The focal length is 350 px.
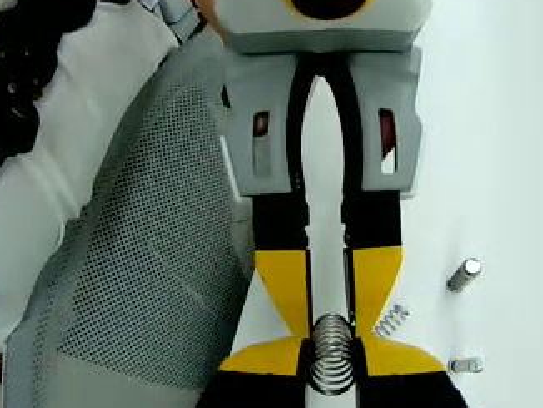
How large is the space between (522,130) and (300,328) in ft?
1.171

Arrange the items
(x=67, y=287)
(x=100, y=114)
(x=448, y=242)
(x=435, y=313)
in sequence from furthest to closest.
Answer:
(x=448, y=242) → (x=435, y=313) → (x=67, y=287) → (x=100, y=114)

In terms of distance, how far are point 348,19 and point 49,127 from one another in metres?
0.167

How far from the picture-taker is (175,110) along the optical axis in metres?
0.310

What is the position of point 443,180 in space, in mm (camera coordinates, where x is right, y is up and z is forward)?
(174, 22, 325)

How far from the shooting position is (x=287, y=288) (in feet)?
0.463

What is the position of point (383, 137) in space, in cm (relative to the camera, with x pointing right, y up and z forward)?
(4.6, 2.8, 13.9)

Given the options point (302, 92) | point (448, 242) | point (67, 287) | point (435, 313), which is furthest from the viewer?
point (448, 242)

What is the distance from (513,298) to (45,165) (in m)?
0.371

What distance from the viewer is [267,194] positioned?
0.142 m

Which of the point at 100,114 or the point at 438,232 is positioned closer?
the point at 100,114

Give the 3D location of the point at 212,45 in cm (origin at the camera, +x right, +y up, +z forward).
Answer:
(-6.1, 14.8, 30.9)

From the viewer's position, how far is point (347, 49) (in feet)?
0.430

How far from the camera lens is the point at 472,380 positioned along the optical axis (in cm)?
23.6

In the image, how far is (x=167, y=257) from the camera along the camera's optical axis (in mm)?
315

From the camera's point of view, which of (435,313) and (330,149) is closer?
(435,313)

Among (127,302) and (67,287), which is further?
(127,302)

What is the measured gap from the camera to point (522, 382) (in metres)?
0.219

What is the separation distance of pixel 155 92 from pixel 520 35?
51.3 centimetres

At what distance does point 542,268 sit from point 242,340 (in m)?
0.291

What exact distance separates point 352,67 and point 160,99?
21.3 cm

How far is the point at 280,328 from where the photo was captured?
30.3cm

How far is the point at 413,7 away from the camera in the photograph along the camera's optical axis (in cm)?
9.6
